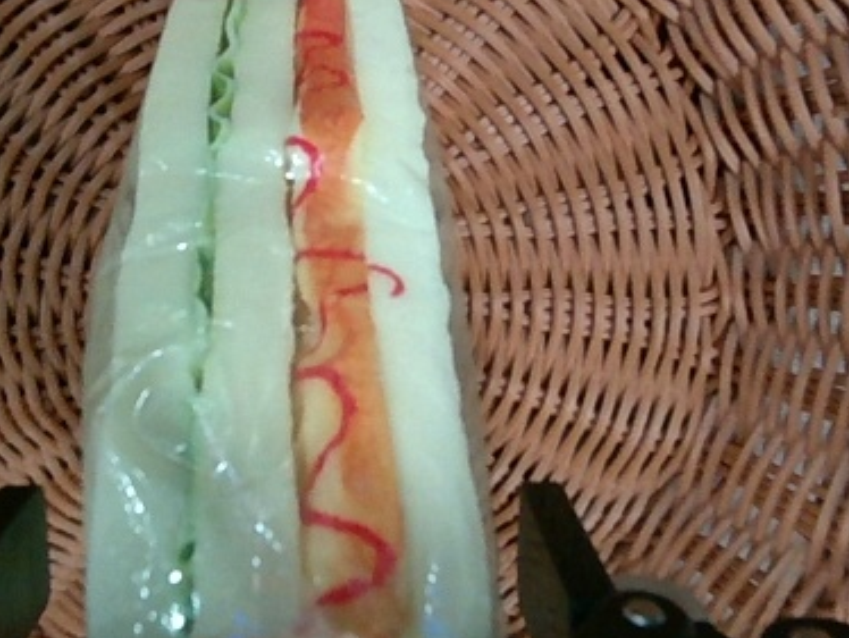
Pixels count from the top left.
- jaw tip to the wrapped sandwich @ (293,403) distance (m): 0.050
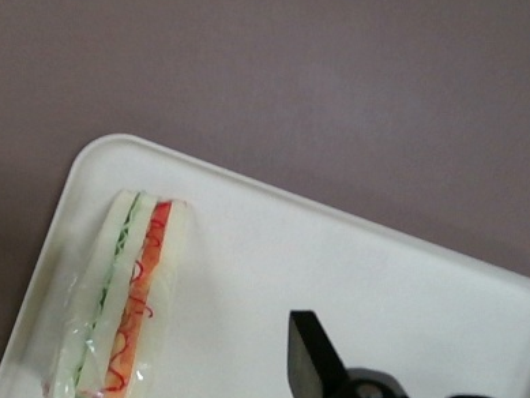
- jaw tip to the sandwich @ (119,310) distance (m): 0.203
